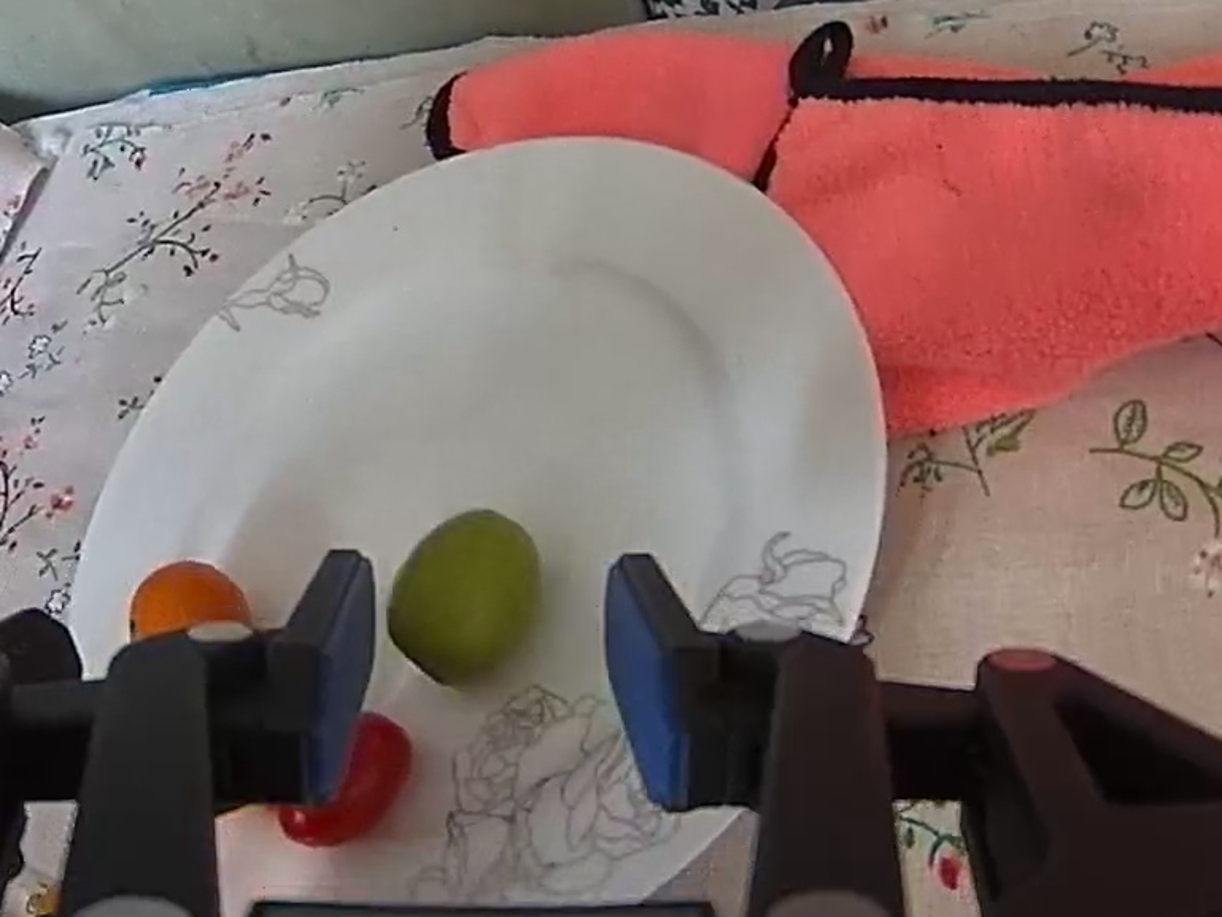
Q1. In this photo, which way must the green fruit at pixel x=463, y=599 travel vertically to reach the cherry tomato at pixel x=383, y=758: up or down?
A. down
B. up
A1. A.

Q2. Is the green fruit at pixel x=463, y=599 too wide for fingers limited to a 20 mm opening?
A. Yes
B. No
A2. A.

Q3. Given that the pink plush cloth at pixel x=1019, y=234 won't move, must the green fruit at pixel x=463, y=599 go left or right to reach it?
A. left
B. right
A3. B.

Q4. Across the image, toward the cherry tomato at pixel x=383, y=758, which way does the pink plush cloth at pixel x=1019, y=234 need to go? Left or right?
A. right
B. left
A4. B.

Q5. If someone slid the green fruit at pixel x=463, y=599 over to the pink plush cloth at pixel x=1019, y=234, would it travel up or down in the frame?
A. down
B. up
A5. B.

